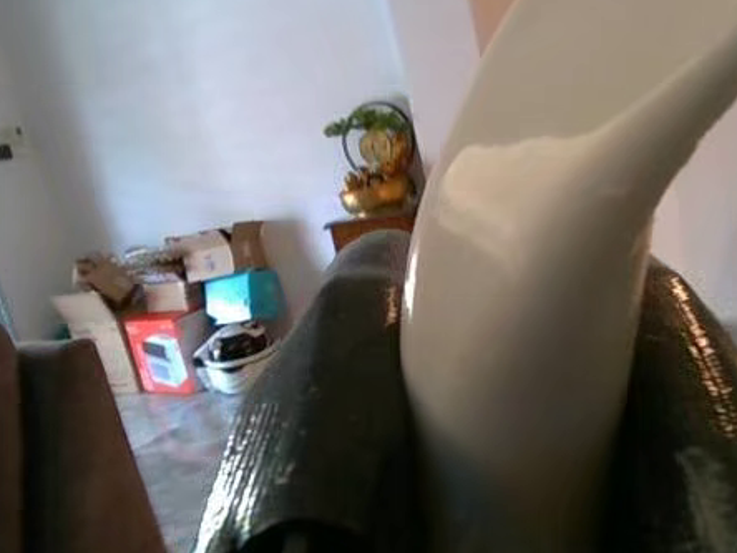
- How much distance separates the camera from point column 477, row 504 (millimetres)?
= 60
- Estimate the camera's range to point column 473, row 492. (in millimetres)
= 60
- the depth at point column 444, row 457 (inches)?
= 2.4
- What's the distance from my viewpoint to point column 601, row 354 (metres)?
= 0.055
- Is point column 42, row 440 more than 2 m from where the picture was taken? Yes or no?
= No
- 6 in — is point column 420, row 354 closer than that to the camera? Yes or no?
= Yes
